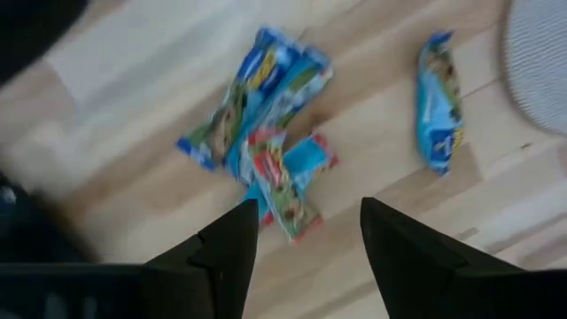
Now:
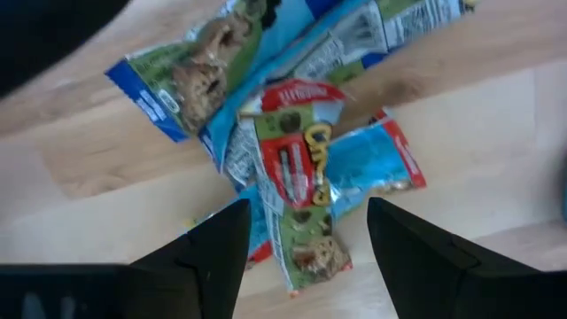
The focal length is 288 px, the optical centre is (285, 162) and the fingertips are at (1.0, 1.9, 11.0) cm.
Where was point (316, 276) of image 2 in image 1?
[301, 226]
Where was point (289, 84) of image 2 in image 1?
[259, 131]
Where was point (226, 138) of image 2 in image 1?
[237, 161]
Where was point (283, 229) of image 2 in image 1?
[273, 199]
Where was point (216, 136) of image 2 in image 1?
[232, 162]
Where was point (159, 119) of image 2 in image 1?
[201, 162]
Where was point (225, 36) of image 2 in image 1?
[227, 116]
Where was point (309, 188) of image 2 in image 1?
[279, 175]
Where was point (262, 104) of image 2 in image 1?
[249, 142]
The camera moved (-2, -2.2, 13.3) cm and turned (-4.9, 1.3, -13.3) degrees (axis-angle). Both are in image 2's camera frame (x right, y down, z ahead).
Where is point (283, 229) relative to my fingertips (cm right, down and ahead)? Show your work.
Same point in image 1: (273, 199)
Lens distortion: small
Without the rotation = (273, 199) rotated by (4.9, -1.3, 13.3) degrees = (261, 170)
Disparity in y = 170 − 229 = -59 px
Pixels from centre = 170 − 162 = 8 px
Depth = (focal length × move down − pixels from centre × move ahead) ÷ disparity = (288 × (-2.2) − 8 × 13.3) ÷ (-59) = (-633.6 − 106.4) ÷ (-59) = -740 ÷ (-59) = 12.5 cm
Right of the camera = (x − centre x) × depth ÷ focal length = (283 − 285) × 12.5 ÷ 288 = -0.1 cm
Down from the camera = (y − centre y) × depth ÷ focal length = (229 − 162) × 12.5 ÷ 288 = 2.9 cm
From the fingertips = (right, down, depth) − fingertips = (-0.1, 2.9, 12.5) − (1.0, 1.9, 11.0) = (-1.1, 1.0, 1.5) cm
If I closed now, would that point be between the fingertips? maybe
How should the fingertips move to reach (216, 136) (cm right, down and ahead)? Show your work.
Same point in image 1: (232, 162)
Lens distortion: small
Without the rotation = (232, 162) rotated by (4.9, -1.3, 13.3) degrees = (229, 124)
Disparity in x = 229 − 216 = 13 px
Pixels from centre = 229 − 285 = -56 px
Depth = (focal length × move right − pixels from centre × move ahead) ÷ disparity = (288 × (-2) − (-56) × 13.3) ÷ 13 = (-576 − (-744.8)) ÷ 13 = 168.8 ÷ 13 = 13.0 cm
Right of the camera = (x − centre x) × depth ÷ focal length = (216 − 285) × 13.0 ÷ 288 = -3.1 cm
Down from the camera = (y − centre y) × depth ÷ focal length = (136 − 162) × 13.0 ÷ 288 = -1.2 cm
From the fingertips = (right, down, depth) − fingertips = (-3.1, -1.2, 13.0) − (1.0, 1.9, 11.0) = (-4.1, -3.1, 2.0) cm
If I closed now, would that point be between the fingertips? no
